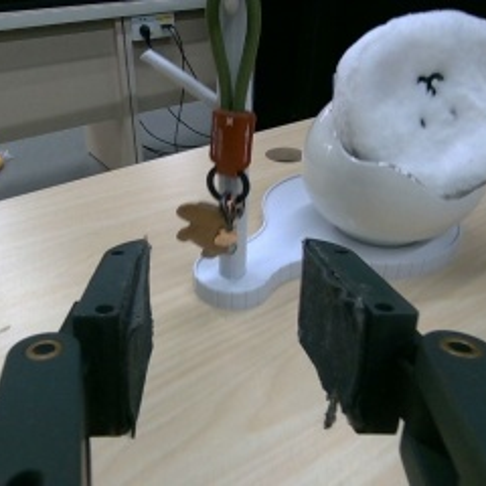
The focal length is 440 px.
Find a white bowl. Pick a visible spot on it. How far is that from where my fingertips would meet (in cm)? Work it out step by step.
Where the fingertips would meet: pixel (229, 272), depth ≈ 11.4 cm
White bowl: pixel (379, 205), depth ≈ 30.0 cm
Ahead = object depth - fingertip depth = 30.0 - 11.4 = 18.6 cm
Right of the fingertips ≈ 11.9 cm
Down from the fingertips ≈ -3.3 cm
Total distance = √(ahead² + right² + down²) = √(18.6² + 11.9² + (-3.3)²) = 22.3 cm
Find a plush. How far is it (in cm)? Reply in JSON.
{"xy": [438, 96], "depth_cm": 30.5}
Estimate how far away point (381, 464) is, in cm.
21.1
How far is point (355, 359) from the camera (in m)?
0.076
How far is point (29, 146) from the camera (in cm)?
216.1
